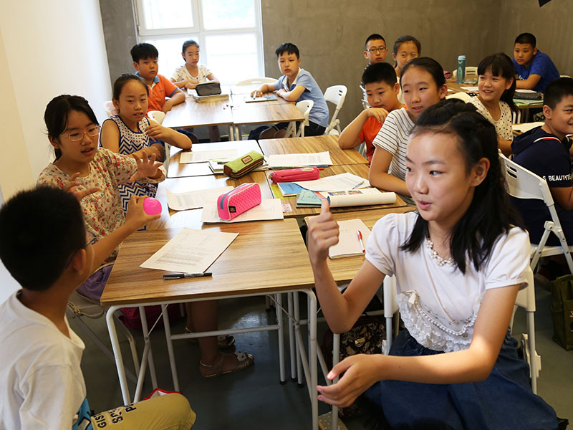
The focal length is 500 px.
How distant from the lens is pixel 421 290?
4.40ft

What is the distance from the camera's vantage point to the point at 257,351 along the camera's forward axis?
2414 mm

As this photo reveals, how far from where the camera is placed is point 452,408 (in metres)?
1.22

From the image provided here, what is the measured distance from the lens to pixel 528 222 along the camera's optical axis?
2408 mm

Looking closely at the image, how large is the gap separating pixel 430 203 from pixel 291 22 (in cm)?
564

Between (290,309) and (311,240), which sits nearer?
(311,240)

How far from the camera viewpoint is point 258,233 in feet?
6.19

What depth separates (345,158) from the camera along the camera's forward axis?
2.81 meters

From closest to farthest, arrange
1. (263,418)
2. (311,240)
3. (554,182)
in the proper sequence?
(311,240), (263,418), (554,182)

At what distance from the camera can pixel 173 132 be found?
9.71 ft

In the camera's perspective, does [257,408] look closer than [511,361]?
No

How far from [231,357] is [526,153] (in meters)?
1.70

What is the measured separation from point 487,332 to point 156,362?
66.4 inches

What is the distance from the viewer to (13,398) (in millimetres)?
1049

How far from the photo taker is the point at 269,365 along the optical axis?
2314mm

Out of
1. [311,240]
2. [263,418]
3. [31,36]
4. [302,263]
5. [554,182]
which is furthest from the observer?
[31,36]

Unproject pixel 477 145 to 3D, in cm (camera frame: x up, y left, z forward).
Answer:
(16, -45, 118)

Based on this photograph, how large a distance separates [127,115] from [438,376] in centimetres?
229

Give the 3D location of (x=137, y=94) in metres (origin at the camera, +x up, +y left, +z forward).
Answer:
(0.66, 0.82, 2.76)

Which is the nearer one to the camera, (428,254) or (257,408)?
(428,254)

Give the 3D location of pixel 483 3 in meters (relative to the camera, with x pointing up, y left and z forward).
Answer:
(2.73, -2.54, 6.46)

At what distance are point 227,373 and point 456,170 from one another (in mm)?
1504

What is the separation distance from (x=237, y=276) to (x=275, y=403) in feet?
2.55
